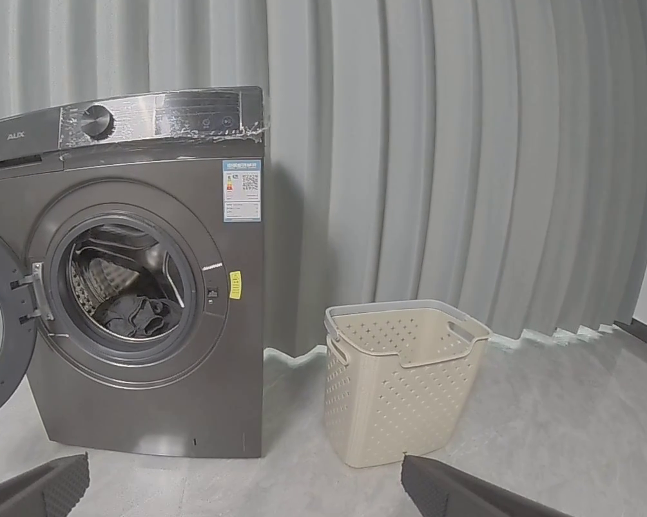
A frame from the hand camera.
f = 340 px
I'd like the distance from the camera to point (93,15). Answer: That's 33.0 inches.
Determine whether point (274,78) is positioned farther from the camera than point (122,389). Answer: yes
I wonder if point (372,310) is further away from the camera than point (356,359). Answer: yes
